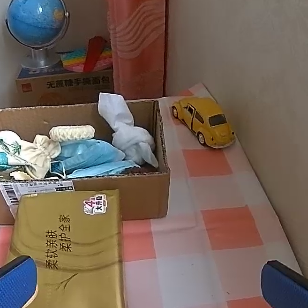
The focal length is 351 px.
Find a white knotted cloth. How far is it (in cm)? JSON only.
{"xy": [129, 136], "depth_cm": 40.1}
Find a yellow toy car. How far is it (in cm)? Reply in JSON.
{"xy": [207, 126], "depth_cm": 45.6}
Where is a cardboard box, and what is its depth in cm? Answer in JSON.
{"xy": [145, 196], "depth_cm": 34.6}
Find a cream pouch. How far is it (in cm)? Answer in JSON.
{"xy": [40, 152], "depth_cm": 37.8}
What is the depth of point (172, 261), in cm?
33.0
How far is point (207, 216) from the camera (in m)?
0.373
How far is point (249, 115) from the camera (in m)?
0.438
